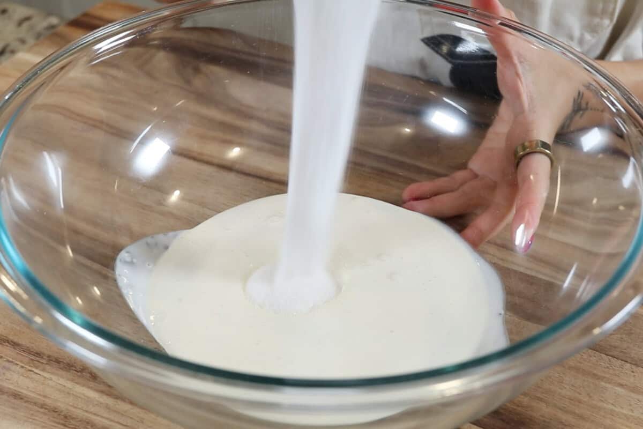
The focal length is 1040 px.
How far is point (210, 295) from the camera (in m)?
0.541
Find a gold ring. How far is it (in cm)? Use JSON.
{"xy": [533, 150], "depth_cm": 58.1}
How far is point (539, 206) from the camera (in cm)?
56.3
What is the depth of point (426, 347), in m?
0.510
